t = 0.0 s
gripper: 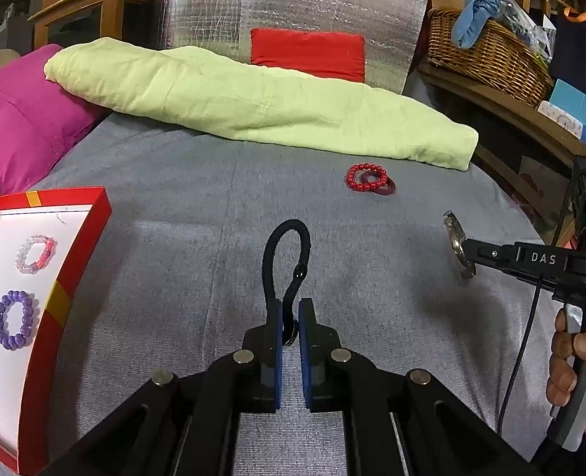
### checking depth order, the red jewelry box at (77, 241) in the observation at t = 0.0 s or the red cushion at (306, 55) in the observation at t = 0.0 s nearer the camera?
The red jewelry box

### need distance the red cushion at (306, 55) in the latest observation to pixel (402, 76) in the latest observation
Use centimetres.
About 39.0 centimetres

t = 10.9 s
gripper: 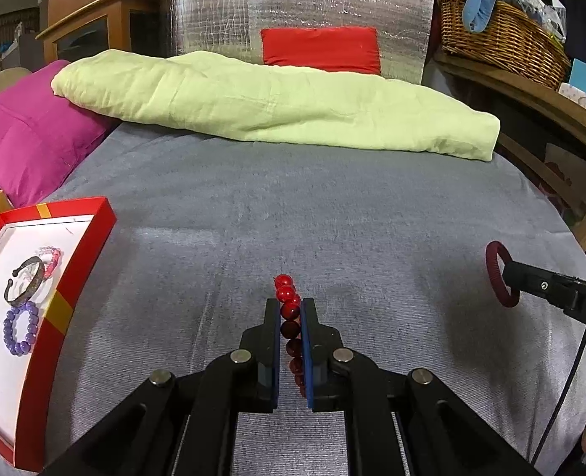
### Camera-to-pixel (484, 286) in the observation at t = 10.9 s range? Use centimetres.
About 18.7 centimetres

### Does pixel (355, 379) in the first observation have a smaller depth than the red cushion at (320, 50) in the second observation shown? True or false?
True

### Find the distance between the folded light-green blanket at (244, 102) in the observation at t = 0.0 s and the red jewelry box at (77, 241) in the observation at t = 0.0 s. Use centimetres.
About 30.0 centimetres

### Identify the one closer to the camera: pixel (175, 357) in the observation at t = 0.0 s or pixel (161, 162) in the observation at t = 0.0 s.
Pixel (175, 357) in the observation at t = 0.0 s

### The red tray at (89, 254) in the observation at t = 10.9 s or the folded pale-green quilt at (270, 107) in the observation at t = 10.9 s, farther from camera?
The folded pale-green quilt

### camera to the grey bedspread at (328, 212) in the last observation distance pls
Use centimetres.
About 25.2 centimetres

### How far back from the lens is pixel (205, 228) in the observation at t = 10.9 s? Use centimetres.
About 22.9 centimetres

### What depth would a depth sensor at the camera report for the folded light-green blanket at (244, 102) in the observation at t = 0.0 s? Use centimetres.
About 34.6 centimetres

